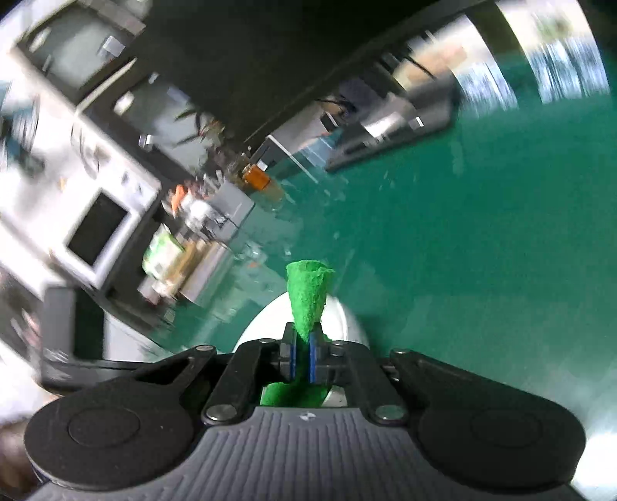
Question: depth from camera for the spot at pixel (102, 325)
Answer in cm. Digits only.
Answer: 17.8

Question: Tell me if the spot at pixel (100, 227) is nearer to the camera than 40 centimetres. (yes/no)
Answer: No.

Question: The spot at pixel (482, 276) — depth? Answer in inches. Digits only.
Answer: 6.2

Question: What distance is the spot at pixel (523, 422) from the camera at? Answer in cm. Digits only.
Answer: 4.2

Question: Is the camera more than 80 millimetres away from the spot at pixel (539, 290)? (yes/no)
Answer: Yes.

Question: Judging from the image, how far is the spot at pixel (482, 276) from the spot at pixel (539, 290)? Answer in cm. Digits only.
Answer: 4.2

